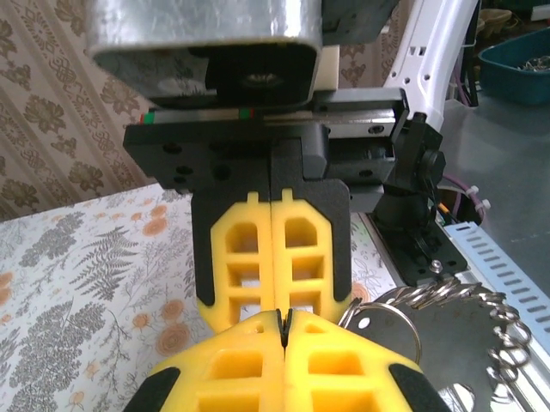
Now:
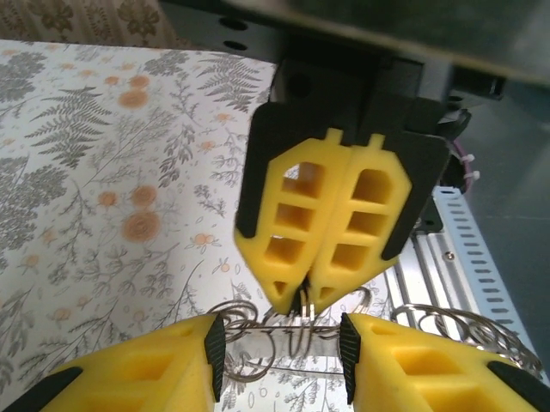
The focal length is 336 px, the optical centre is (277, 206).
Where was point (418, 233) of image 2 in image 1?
[443, 276]
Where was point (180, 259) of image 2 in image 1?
hidden
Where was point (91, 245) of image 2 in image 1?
[130, 368]
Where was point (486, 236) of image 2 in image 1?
[519, 261]
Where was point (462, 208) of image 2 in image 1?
[483, 239]
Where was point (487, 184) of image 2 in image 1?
[502, 209]
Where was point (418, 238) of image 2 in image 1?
[448, 281]
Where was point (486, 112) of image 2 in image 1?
[478, 143]
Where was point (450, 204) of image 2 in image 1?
[470, 239]
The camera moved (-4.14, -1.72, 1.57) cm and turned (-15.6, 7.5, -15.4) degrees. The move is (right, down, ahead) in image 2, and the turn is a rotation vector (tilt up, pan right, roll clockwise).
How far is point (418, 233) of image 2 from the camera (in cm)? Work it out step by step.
In image 1: (443, 276)
Lens distortion: small
Without the rotation = (443, 276) rotated by (15.6, -7.5, 15.4) degrees = (377, 216)
Parallax in x = 377 - 418 = -41 px
Pixels from centre = 377 - 277 = 100 px
Depth = (focal length * move right - pixels from centre * move ahead) / parallax = (336 * (-4.14) - 100 * 1.57) / (-41) = (-1391.04 - 157) / (-41) = -1548.04 / (-41) = 37.8 cm
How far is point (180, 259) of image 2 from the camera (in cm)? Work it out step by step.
In image 1: hidden, so can't triangulate
Depth by eye: about 33.7 cm
